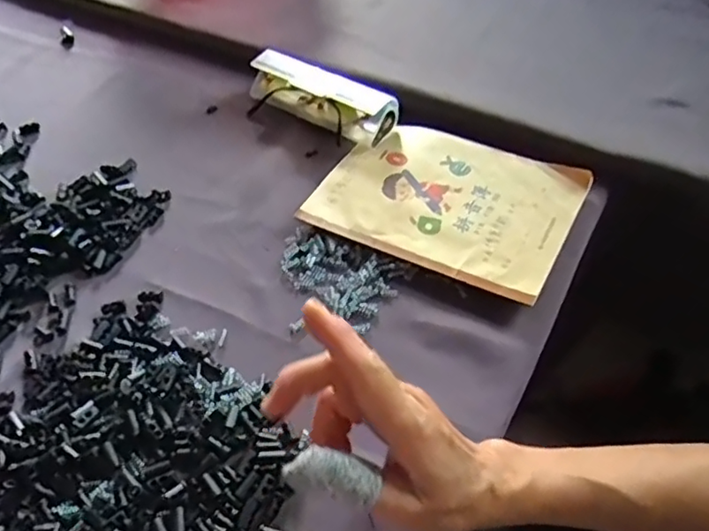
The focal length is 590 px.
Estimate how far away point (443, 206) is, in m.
0.49
